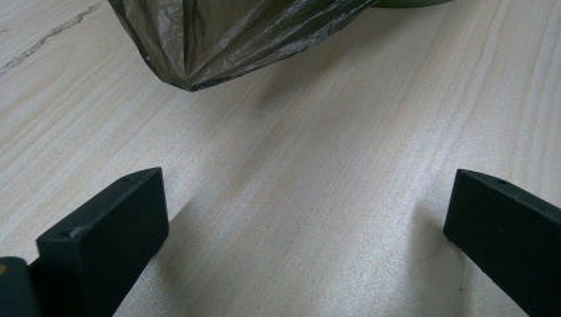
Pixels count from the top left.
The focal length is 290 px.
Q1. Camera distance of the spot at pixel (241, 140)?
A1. 113 millimetres

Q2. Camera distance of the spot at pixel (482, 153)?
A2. 111 millimetres

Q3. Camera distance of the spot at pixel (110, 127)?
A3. 116 millimetres

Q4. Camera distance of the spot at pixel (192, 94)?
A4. 124 millimetres

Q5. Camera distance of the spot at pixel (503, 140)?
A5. 114 millimetres

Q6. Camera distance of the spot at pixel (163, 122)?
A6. 117 millimetres

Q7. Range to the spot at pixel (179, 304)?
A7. 88 millimetres

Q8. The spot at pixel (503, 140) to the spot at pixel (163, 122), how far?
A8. 137 millimetres

